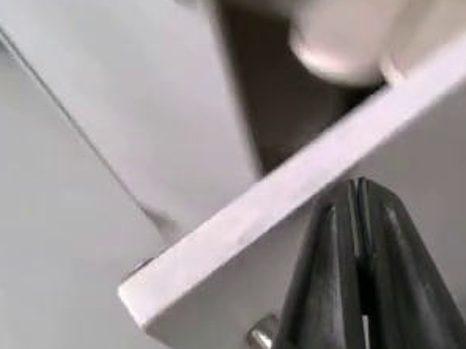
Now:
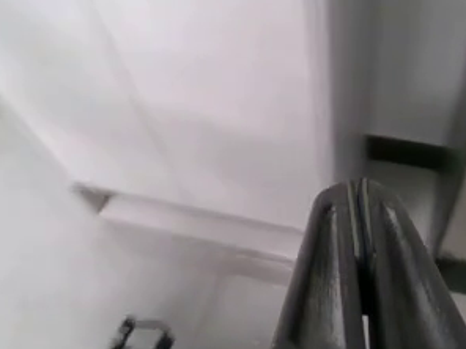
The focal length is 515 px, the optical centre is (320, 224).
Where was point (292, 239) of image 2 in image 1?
out of view
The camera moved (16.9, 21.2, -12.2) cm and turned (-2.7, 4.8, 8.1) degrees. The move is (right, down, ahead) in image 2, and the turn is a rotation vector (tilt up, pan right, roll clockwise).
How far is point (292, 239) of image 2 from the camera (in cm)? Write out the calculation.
In image 1: out of view, so can't triangulate
Depth by eye ≈ 96.0 cm
